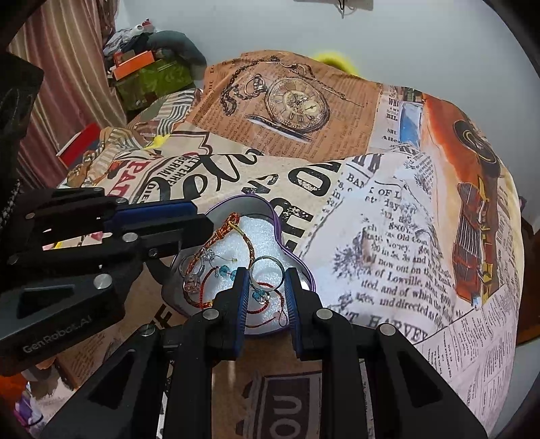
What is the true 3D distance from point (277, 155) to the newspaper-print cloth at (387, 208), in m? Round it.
Approximately 0.21 meters.
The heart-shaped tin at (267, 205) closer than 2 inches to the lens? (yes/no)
No.
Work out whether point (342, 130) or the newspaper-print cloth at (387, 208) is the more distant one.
Point (342, 130).
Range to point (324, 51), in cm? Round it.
Approximately 80 centimeters.
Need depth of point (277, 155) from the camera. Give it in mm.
Approximately 330 millimeters.
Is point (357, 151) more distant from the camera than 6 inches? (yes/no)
Yes.
